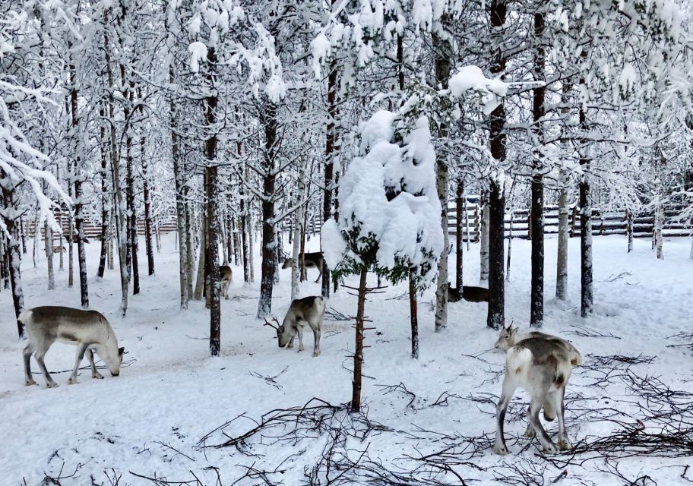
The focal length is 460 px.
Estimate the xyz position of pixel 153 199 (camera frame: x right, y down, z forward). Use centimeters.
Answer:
(-1353, -307, 3247)

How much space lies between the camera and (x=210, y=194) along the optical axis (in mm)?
10672

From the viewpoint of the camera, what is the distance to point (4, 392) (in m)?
8.40

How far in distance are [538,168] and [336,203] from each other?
6.49 metres

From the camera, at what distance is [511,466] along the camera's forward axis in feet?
14.8

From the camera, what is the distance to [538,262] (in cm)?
1103

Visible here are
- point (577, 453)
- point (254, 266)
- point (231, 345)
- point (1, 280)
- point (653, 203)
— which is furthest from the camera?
point (254, 266)

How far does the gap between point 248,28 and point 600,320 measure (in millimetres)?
11439

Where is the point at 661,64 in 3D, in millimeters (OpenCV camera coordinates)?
(5109, -2903, 7500)

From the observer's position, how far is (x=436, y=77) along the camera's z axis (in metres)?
10.5

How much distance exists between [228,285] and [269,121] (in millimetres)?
7830

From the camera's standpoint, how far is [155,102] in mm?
16266

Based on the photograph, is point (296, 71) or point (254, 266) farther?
point (254, 266)

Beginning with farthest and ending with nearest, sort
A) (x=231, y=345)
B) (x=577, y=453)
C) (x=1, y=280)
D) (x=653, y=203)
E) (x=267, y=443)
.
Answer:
(x=1, y=280), (x=653, y=203), (x=231, y=345), (x=267, y=443), (x=577, y=453)

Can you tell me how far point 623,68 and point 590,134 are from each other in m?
3.15

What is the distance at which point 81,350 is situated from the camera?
9.18 m

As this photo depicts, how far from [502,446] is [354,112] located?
889 centimetres

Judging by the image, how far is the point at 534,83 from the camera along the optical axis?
7828 millimetres

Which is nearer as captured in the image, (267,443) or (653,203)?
(267,443)

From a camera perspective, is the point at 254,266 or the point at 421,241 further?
the point at 254,266

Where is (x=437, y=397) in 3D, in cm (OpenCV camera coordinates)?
(153, 261, 781)

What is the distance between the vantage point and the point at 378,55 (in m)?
9.63

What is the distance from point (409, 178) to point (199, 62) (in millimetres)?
5934
